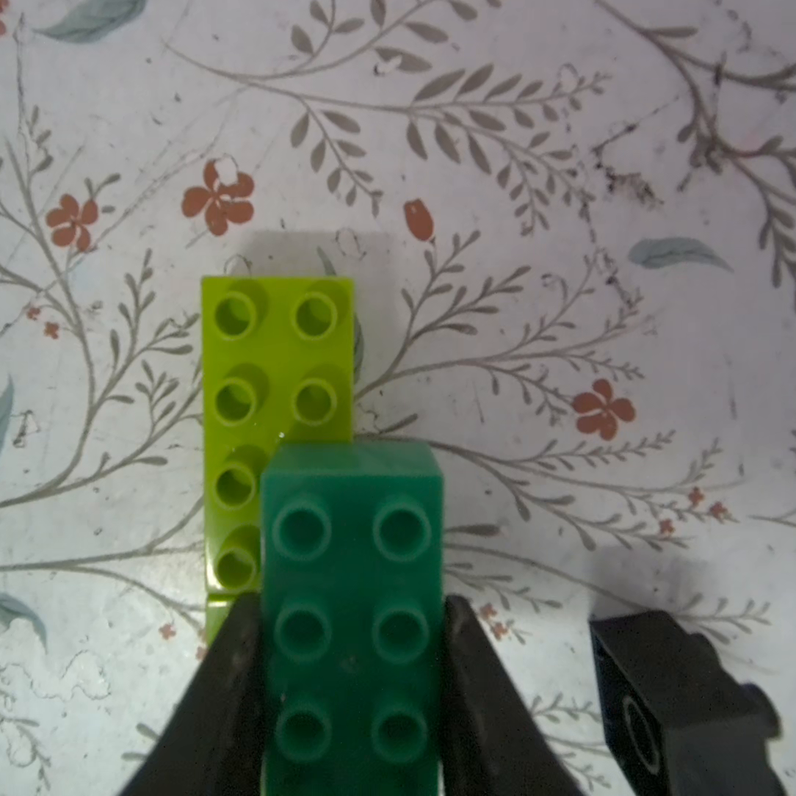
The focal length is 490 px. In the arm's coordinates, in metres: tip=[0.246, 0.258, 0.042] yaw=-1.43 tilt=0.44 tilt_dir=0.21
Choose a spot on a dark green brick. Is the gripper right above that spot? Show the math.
Dark green brick: pixel (352, 548)
Spot straight below the gripper: (355, 627)
Gap right in the picture: about -0.001 m
Gap up in the picture: about 0.019 m
Picture right, in the arm's axes = (cos(yaw), sin(yaw)) = (cos(-1.43), sin(-1.43)) = (0.140, -0.990)
Picture up, in the arm's axes = (-sin(yaw), cos(yaw)) = (0.990, 0.140)
Move = gap right * picture right + gap up * picture up = -0.001 * (0.140, -0.990) + 0.019 * (0.990, 0.140) = (0.019, 0.004) m
New position = tip + move = (0.246, 0.258) + (0.019, 0.004) = (0.265, 0.262) m
Length of the move = sqrt(0.019^2 + 0.004^2) = 0.019 m
Lined up (within 0.02 m)? 0.019 < 0.02, so yes
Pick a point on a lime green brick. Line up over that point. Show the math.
Lime green brick: pixel (275, 357)
Spot straight below the gripper: (355, 627)
Gap right in the picture: about -0.018 m
Gap up in the picture: about 0.048 m
Picture right, in the arm's axes = (cos(yaw), sin(yaw)) = (cos(-1.43), sin(-1.43)) = (0.140, -0.990)
Picture up, in the arm's axes = (-sin(yaw), cos(yaw)) = (0.990, 0.140)
Move = gap right * picture right + gap up * picture up = -0.018 * (0.140, -0.990) + 0.048 * (0.990, 0.140) = (0.045, 0.025) m
New position = tip + move = (0.246, 0.258) + (0.045, 0.025) = (0.291, 0.283) m
Length of the move = sqrt(0.045^2 + 0.025^2) = 0.051 m
Lined up already (within 0.02 m)? 0.051 >= 0.02, so no
